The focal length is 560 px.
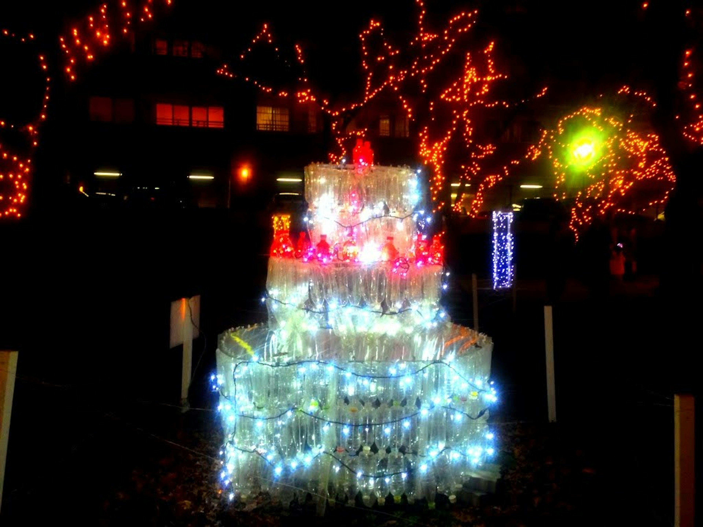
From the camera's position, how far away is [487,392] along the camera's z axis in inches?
179

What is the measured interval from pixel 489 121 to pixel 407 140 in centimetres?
835

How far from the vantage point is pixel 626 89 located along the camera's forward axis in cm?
1289

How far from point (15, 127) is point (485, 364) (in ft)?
23.1

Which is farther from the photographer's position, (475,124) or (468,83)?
(475,124)

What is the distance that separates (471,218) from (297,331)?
10.6 meters

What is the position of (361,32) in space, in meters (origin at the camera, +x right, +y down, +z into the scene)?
(0.25, -5.59, 13.55)

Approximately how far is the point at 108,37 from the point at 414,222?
5.54 metres

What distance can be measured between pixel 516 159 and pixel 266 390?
21.0 m

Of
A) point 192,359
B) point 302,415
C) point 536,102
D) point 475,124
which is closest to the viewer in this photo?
point 302,415

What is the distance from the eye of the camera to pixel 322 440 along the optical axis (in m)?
4.21

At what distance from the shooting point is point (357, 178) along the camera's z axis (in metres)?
5.04

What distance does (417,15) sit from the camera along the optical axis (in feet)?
42.4

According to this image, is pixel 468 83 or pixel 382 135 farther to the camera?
pixel 382 135

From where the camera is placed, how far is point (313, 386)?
13.8ft

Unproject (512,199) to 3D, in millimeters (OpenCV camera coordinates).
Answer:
(9131, -3635, 31797)

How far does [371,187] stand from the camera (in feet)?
16.6

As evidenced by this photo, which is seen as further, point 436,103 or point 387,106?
point 387,106

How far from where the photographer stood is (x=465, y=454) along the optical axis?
4441 millimetres

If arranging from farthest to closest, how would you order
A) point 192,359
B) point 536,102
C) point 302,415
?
point 536,102 > point 192,359 > point 302,415

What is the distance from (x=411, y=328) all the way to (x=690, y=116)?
7.80 metres

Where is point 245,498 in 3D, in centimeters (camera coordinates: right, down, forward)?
(-81, 180, 430)

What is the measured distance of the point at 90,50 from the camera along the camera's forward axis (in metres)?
7.89
